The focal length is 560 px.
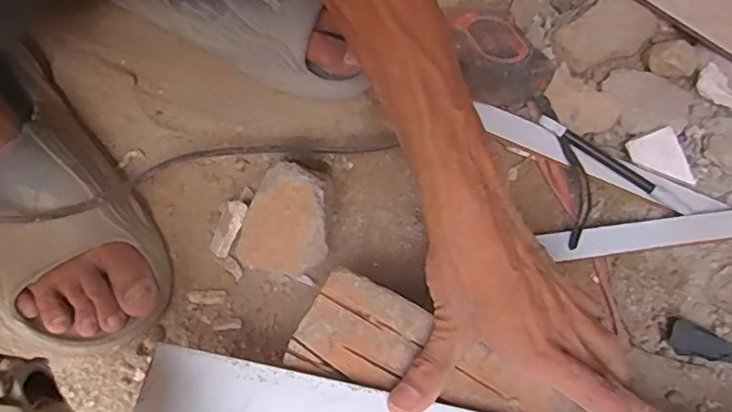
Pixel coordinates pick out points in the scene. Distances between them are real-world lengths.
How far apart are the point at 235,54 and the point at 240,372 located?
0.278 m

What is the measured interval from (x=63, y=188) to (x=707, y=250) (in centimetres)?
51.0

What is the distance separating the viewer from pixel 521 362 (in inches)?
12.82

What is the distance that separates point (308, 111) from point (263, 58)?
0.196ft

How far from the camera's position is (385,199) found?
0.479 m

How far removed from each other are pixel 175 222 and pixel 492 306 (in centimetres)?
27.9

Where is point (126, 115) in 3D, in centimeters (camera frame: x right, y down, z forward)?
(-20.7, -7.8, 48.5)

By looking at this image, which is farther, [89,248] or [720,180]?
[720,180]

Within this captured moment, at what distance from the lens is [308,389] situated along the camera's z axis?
34.5 cm

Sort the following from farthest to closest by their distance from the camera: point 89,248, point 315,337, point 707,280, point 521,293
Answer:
point 707,280, point 89,248, point 315,337, point 521,293

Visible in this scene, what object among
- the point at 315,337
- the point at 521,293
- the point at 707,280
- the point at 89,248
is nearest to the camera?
the point at 521,293

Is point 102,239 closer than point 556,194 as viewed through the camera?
Yes

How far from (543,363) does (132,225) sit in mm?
312

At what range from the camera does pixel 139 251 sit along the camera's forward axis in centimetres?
42.6

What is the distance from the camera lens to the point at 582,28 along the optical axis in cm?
50.9

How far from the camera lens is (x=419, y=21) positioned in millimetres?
300

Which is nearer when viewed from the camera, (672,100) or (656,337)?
(656,337)

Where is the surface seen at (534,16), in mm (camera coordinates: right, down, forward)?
(163, -183, 538)

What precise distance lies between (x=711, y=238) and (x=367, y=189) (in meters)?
0.290

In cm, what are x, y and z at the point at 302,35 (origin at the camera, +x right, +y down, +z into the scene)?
(-5.3, -14.2, 46.9)

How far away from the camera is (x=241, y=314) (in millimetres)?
454

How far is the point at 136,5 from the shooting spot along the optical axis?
1.642ft

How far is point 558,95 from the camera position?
485 millimetres
